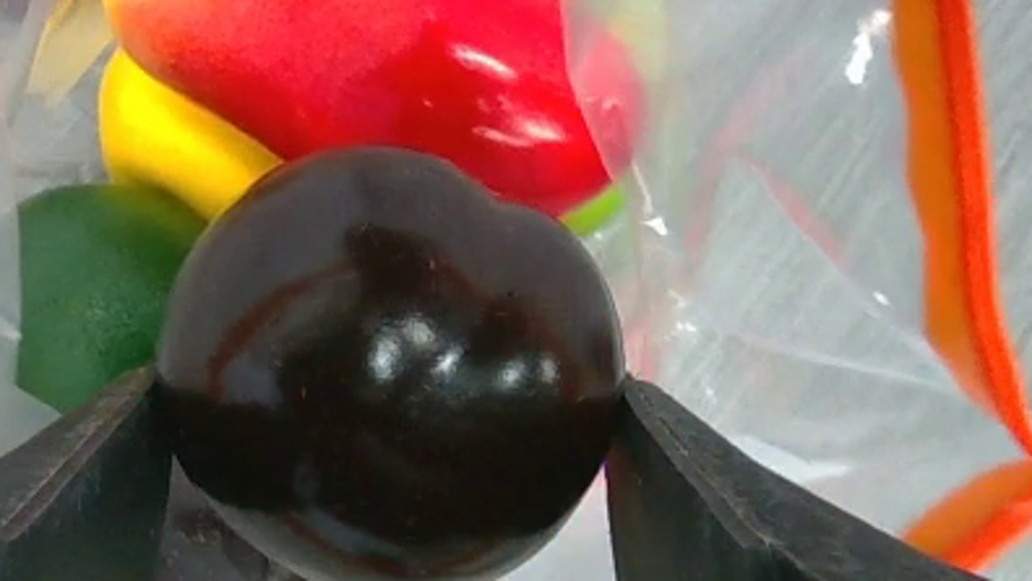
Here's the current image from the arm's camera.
**Would a 0.1 meters slot accommodate the food seen at (389, 363) widthwise? Answer yes or no.**
Yes

**How far away does the green lime seen at (100, 246) sit from the point where this was shot? Round it.**
About 0.23 meters

**how far between the food seen at (389, 363) and the green lime seen at (100, 246)
Round it.**
About 0.13 meters

